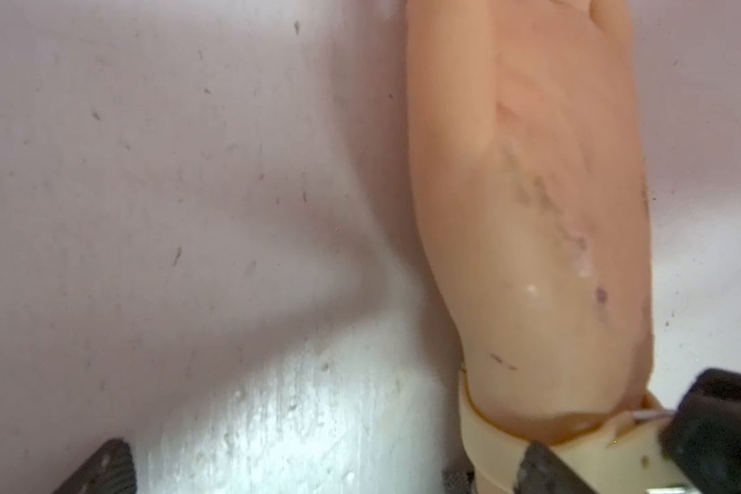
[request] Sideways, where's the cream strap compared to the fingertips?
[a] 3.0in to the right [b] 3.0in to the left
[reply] [a] 3.0in to the right
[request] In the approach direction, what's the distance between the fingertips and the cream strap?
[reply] 0.5in
